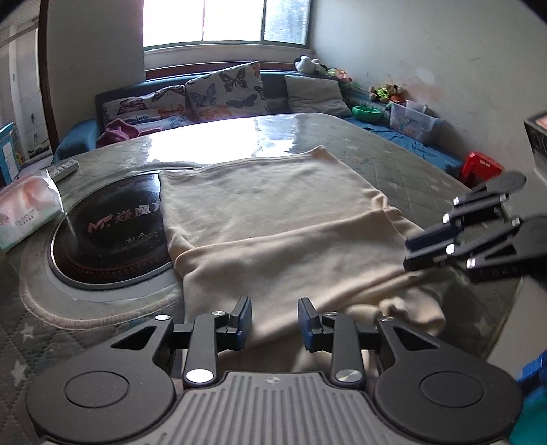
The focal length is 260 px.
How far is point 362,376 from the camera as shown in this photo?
57 millimetres

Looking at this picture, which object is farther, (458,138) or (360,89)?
(360,89)

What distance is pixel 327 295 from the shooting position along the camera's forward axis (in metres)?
0.185

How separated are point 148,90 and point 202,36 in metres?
1.201

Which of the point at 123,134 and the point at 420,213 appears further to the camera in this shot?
the point at 123,134

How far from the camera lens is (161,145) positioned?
47.1 cm

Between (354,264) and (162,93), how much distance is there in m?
1.787

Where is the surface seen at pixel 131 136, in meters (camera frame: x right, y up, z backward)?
(-0.810, 0.509, -1.245)

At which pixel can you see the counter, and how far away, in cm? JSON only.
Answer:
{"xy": [393, 160], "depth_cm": 48.2}

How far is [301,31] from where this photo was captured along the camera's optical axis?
2580 millimetres

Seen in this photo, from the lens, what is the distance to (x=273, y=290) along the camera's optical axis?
188 mm

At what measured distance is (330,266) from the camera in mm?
215

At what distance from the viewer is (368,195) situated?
0.334m

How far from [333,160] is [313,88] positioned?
1.999 m

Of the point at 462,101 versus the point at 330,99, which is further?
the point at 330,99

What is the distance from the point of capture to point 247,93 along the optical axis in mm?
1786

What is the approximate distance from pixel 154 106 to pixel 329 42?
220.4 centimetres

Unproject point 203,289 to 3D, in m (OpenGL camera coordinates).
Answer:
(-0.053, -0.050, -0.181)
